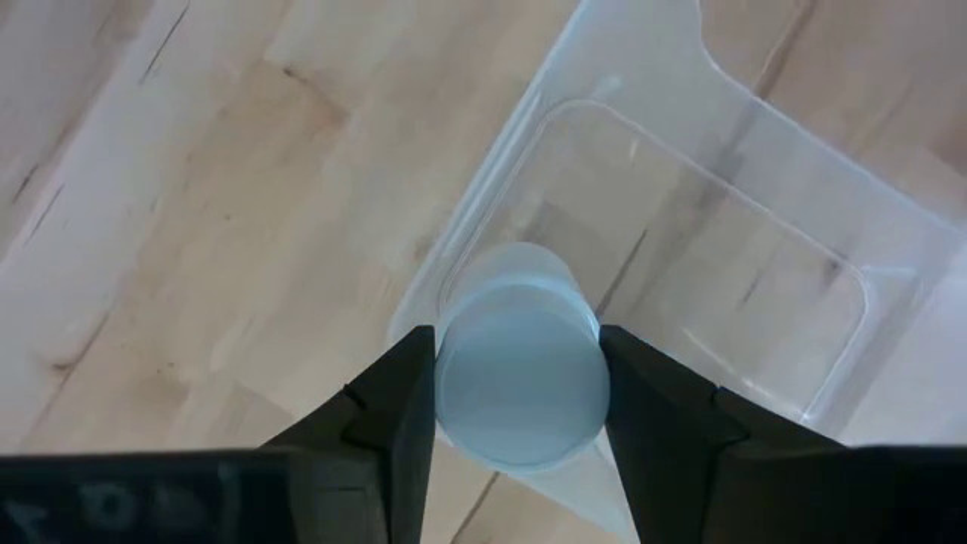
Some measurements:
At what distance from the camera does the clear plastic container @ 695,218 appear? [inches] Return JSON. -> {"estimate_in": 8.5}
